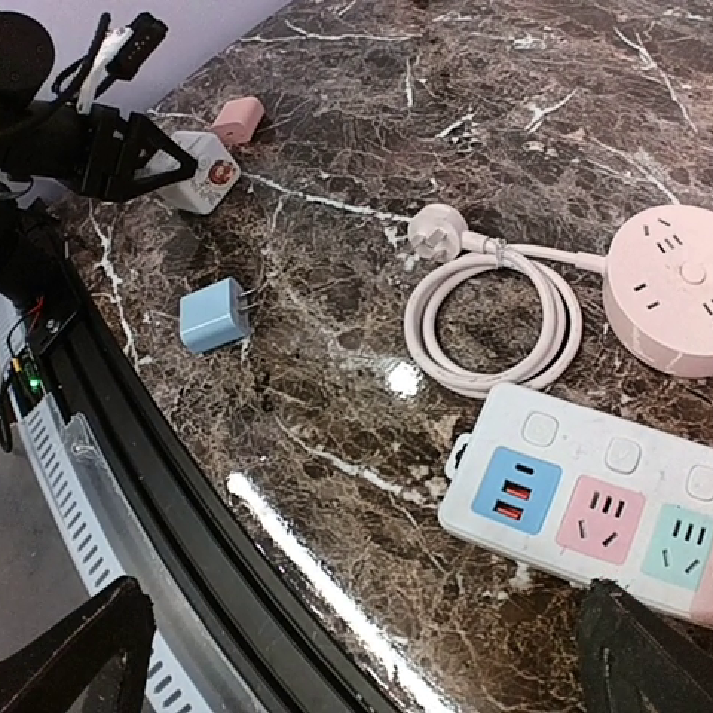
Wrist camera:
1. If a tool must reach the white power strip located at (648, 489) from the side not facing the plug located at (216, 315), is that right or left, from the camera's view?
Right.
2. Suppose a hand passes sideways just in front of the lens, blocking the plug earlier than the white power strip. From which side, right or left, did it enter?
Left.
